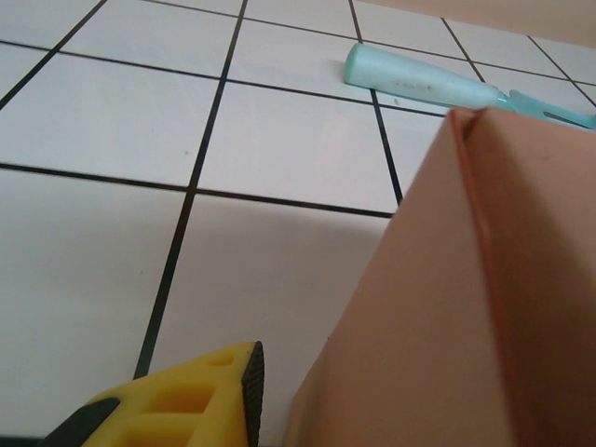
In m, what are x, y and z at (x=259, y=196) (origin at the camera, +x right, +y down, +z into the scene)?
(-0.017, -0.014, 0.169)

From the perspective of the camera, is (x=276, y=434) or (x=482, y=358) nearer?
(x=482, y=358)

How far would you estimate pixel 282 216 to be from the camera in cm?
16.3

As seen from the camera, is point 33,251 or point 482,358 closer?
point 482,358

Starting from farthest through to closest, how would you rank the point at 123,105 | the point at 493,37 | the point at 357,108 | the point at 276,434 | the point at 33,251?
the point at 493,37 → the point at 357,108 → the point at 123,105 → the point at 33,251 → the point at 276,434

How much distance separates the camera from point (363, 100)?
0.242m

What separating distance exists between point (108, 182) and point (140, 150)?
0.079 ft

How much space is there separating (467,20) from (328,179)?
0.338 metres

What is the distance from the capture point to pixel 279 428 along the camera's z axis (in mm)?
108

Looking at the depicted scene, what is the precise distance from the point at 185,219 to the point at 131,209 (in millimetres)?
23

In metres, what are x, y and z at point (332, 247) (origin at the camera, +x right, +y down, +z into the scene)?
(0.016, 0.009, 0.157)

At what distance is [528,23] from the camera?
0.405 meters

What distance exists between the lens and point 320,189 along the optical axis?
0.179 meters

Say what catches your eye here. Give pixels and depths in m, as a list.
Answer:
- box (447, 326): 0.048 m

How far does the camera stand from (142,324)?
4.77 inches

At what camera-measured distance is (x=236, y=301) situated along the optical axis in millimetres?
133

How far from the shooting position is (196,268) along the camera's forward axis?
139 millimetres
